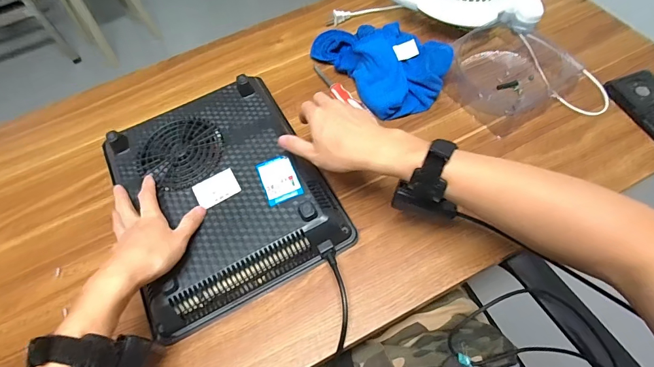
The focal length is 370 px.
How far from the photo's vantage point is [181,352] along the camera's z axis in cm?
44.2

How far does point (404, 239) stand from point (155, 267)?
29.7 cm

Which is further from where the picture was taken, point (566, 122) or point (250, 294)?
point (566, 122)

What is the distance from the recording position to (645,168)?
1.691 ft

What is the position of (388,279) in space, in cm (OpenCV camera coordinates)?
(7.7, 12.0, 46.4)

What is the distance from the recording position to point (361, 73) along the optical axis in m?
0.61

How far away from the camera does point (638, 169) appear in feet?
1.71

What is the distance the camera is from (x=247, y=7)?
2379mm

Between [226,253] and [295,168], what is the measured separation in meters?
0.14

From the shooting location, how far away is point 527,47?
25.31 inches

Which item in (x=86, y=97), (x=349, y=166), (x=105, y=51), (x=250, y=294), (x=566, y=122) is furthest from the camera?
(x=105, y=51)

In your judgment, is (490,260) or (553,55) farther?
(553,55)

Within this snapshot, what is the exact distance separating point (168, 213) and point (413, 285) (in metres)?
0.32

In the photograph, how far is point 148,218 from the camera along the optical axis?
17.06 inches

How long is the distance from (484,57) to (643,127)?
25.7cm

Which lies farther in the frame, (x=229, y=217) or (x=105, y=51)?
(x=105, y=51)

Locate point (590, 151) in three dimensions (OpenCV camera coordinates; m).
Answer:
(0.391, -0.047, 0.550)

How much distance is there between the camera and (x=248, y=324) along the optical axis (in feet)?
1.47

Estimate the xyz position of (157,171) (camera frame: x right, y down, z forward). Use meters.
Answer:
(-0.233, -0.017, 0.511)

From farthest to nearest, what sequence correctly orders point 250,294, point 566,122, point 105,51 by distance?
1. point 105,51
2. point 566,122
3. point 250,294

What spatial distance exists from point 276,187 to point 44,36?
1.91 m

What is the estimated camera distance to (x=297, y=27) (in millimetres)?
725

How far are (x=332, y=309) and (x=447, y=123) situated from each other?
0.33m
